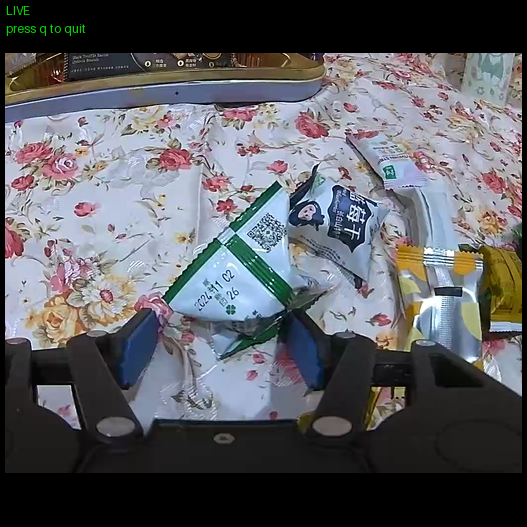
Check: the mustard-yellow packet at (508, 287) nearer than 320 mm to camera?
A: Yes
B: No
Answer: A
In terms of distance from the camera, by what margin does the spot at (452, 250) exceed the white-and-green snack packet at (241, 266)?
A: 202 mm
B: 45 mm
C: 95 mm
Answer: B
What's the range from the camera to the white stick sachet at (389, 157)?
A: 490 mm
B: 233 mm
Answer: B
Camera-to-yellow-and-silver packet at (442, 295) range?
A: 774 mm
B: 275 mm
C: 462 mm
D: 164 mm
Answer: D
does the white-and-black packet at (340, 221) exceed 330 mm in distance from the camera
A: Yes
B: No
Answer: B
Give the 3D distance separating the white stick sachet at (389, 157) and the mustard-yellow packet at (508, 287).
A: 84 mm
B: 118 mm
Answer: B
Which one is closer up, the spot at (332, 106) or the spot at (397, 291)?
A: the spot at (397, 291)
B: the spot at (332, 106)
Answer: A
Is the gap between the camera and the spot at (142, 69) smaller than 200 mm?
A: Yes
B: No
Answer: B
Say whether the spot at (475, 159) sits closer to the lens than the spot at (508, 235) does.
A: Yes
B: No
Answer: B
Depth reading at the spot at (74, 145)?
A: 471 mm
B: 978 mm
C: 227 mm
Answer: C
